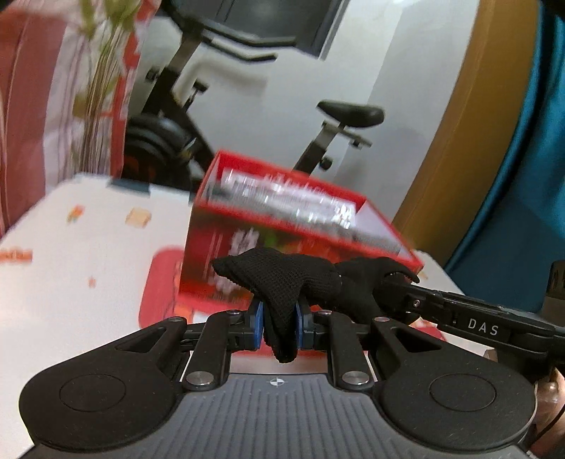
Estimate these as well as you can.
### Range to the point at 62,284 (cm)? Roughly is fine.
Its depth is about 24 cm.

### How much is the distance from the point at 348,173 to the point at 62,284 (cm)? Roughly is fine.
roughly 115 cm

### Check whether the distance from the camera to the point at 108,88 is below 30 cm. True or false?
false

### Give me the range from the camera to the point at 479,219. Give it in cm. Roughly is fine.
Estimated at 76 cm.

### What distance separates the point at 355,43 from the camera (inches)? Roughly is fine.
Depth: 36 in.

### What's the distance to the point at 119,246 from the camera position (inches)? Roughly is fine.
The camera is 13 in from the point at 119,246.

